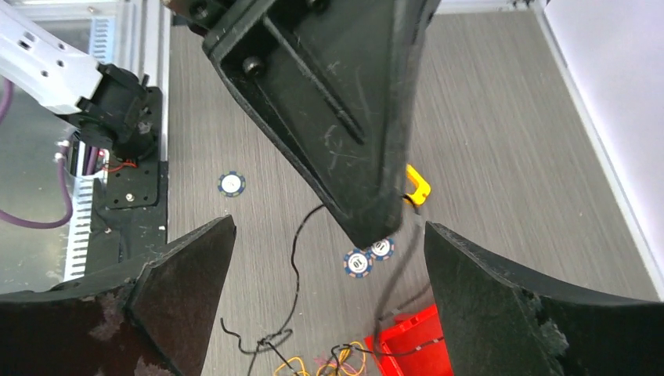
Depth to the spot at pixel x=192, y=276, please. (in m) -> 0.108
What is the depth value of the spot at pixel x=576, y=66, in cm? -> 63.4
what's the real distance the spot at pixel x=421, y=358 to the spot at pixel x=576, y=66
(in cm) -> 60.0
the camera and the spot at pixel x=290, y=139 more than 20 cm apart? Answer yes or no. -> No
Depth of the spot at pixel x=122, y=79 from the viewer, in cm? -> 39.4
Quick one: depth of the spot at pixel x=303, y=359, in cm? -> 43.5
